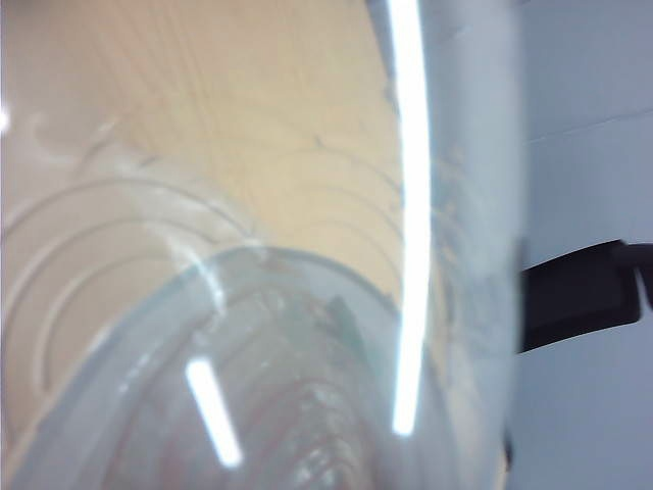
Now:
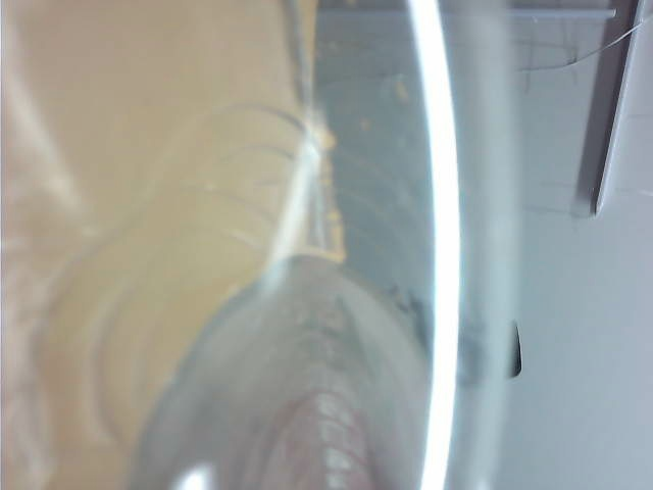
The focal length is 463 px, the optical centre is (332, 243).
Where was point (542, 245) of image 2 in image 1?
out of view
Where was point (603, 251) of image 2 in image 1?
out of view
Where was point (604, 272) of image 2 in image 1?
out of view
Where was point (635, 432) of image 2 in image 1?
out of view
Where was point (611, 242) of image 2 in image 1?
out of view
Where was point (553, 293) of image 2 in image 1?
out of view
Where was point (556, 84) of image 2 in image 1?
out of view
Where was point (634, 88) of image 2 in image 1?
out of view
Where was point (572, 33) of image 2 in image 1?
out of view
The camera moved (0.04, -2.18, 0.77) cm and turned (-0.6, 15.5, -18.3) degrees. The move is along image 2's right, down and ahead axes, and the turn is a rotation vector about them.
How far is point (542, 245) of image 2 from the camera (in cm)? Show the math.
Same point in image 1: out of view, so can't triangulate
Depth ~ 127.1 cm
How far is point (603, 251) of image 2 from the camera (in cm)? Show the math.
Same point in image 1: out of view, so can't triangulate
Depth ~ 124.1 cm
